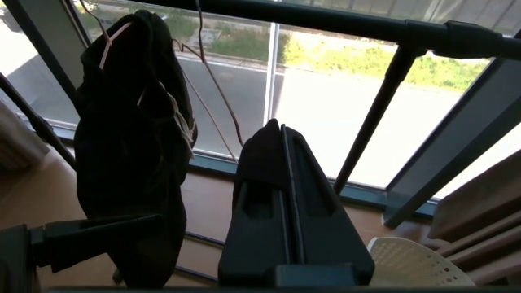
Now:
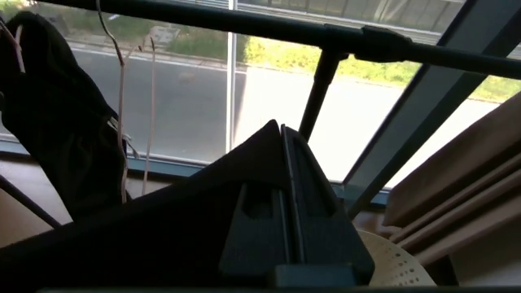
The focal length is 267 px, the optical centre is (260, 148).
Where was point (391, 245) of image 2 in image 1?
[438, 258]
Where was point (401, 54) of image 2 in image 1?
[488, 49]
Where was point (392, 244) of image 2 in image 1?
[440, 257]
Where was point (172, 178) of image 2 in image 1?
[215, 173]
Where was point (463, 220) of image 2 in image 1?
out of view
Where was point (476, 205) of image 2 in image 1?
out of view
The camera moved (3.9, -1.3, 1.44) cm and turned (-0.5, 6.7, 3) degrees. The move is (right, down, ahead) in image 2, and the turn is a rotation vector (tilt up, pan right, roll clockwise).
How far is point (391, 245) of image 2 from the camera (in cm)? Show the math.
Match in image 1: (438, 258)
Lens distortion: small
Corrected for the turn = (438, 258) rotated by (0.5, -6.7, -3) degrees = (400, 240)
Disparity in x = 400 - 391 = 9 px, too small to triangulate
Estimated depth ≈ 74.7 cm
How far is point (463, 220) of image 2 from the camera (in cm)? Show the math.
Match in image 1: out of view, so can't triangulate
Estimated depth ≈ 70.0 cm
